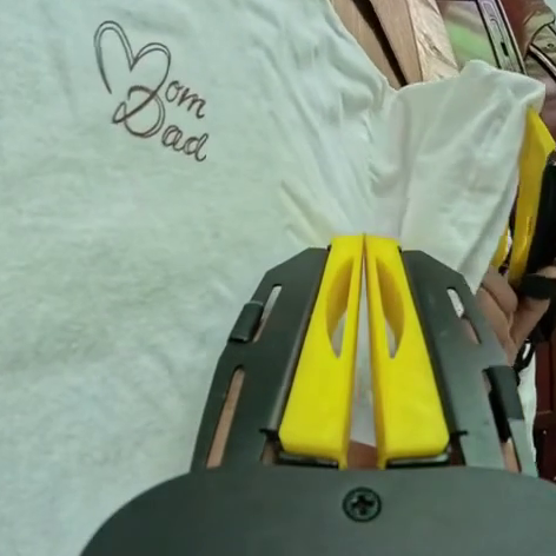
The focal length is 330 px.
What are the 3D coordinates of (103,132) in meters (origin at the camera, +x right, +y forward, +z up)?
(-0.076, 0.123, 0.057)

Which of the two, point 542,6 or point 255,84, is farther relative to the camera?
point 542,6

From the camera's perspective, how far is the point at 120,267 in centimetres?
13.1

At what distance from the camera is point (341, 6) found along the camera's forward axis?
1.118ft

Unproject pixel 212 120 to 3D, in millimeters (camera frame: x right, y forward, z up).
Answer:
(-40, 175, 86)

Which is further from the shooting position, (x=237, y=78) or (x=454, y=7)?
(x=454, y=7)

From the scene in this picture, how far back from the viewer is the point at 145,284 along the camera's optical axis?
0.140m

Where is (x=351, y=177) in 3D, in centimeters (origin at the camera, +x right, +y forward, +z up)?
(7.0, 31.1, 9.9)

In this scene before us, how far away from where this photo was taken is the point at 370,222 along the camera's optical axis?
0.326 meters

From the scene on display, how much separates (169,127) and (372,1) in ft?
1.538

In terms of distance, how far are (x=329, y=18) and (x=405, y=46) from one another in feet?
1.815

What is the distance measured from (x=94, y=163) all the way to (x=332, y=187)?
0.670 ft

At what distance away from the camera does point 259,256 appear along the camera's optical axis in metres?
0.202

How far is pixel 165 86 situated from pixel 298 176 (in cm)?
12.2

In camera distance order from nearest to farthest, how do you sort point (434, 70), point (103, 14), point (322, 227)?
point (103, 14), point (322, 227), point (434, 70)

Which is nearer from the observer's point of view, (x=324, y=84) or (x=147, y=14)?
(x=147, y=14)

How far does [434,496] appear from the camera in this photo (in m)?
0.047

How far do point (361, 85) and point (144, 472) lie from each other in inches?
15.31

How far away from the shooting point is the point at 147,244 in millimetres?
142

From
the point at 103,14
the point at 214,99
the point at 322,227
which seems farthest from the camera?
the point at 322,227

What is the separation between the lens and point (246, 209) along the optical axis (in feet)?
0.642

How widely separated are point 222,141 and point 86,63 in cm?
8.6

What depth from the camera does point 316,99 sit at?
0.270m
